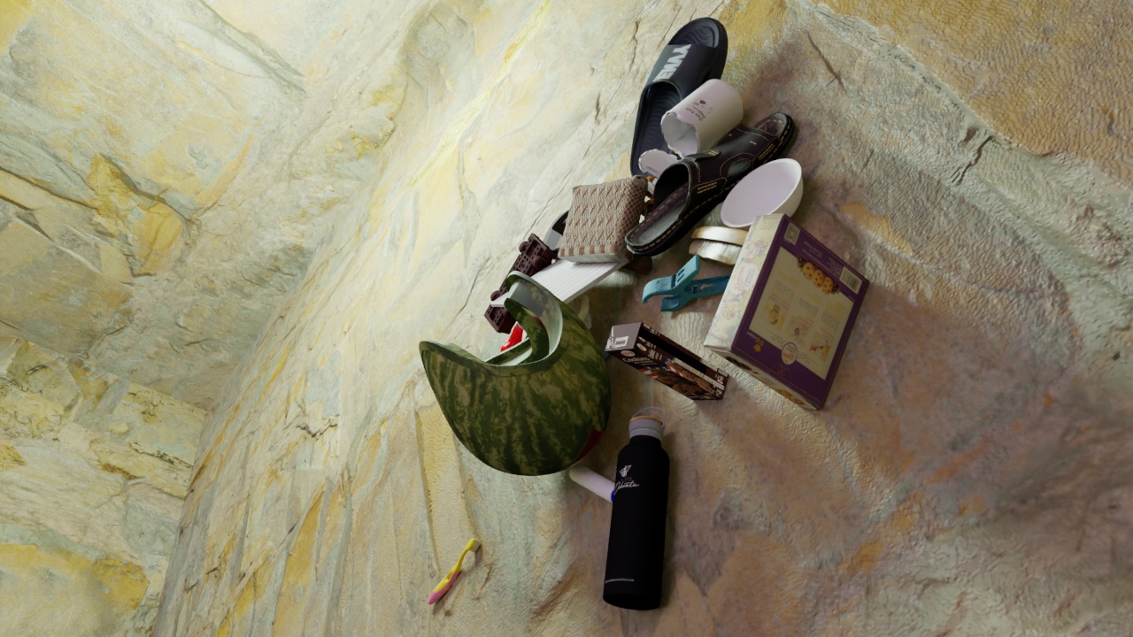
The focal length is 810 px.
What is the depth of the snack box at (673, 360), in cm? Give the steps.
Edge pixels: (610, 330), (724, 392)
Real size across the line of sight ~ 14.7 cm
Apparent size = sqrt((724 - 610)**2 + (392 - 330)**2) = 130 px
Distance from the camera = focal length * real size / apparent size = 810 * 14.7 / 130 = 91.6 cm
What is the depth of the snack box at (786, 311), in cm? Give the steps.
Edge pixels: (816, 238), (759, 381)
Real size across the line of sight ~ 15.1 cm
Apparent size = sqrt((816 - 759)**2 + (381 - 238)**2) = 154 px
Distance from the camera = focal length * real size / apparent size = 810 * 15.1 / 154 = 79.4 cm
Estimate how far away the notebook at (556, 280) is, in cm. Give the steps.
Edge pixels: (490, 304), (623, 264)
Real size across the line of sight ~ 20.9 cm
Apparent size = sqrt((623 - 490)**2 + (304 - 264)**2) = 139 px
Distance from the camera = focal length * real size / apparent size = 810 * 20.9 / 139 = 121.8 cm
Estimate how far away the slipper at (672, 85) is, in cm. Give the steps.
Edge pixels: (726, 31), (630, 168)
Real size across the line of sight ~ 25.0 cm
Apparent size = sqrt((726 - 630)**2 + (168 - 31)**2) = 167 px
Distance from the camera = focal length * real size / apparent size = 810 * 25.0 / 167 = 121.3 cm
